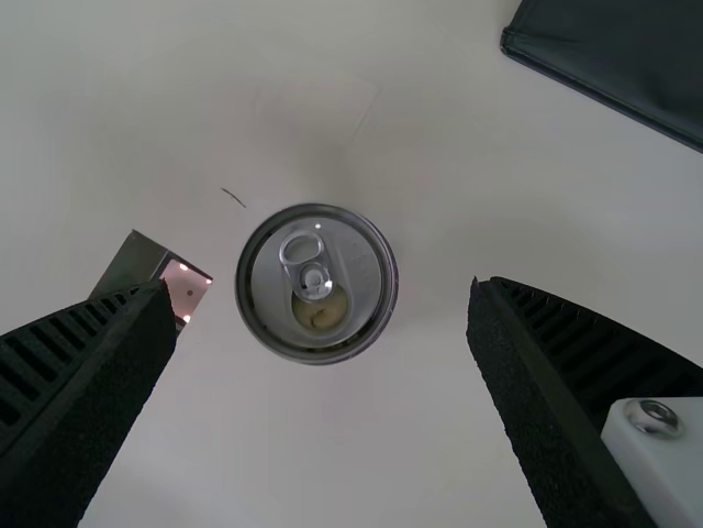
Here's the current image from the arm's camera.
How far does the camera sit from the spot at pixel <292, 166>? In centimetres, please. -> The camera is 30.5 cm from the spot at pixel <292, 166>.
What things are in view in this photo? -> There is a drink can, a dark flat item in a corner, a shiny metallic-looking object, and a black gripper over a pale surface.
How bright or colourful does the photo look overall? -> Somewhat dim, with muted colours
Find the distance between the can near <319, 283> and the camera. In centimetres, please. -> It's roughly 27.4 cm from the lens.
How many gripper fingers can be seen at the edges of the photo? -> Two gripper fingers can be seen.
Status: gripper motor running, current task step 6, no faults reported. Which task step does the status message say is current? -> The current task step is 6.
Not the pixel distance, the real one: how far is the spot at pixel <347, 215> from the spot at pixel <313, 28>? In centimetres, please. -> Approximately 14.4 cm.
